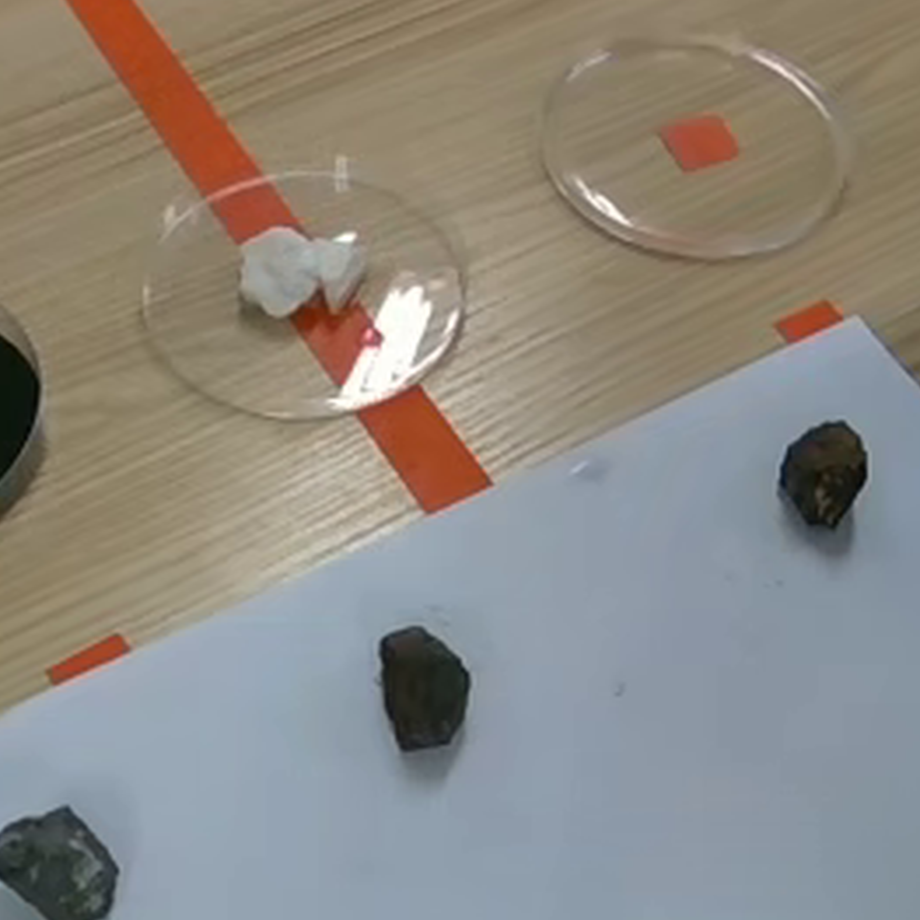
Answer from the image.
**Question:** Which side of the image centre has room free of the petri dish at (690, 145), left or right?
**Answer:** left

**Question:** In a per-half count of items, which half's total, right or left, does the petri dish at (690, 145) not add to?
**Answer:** left

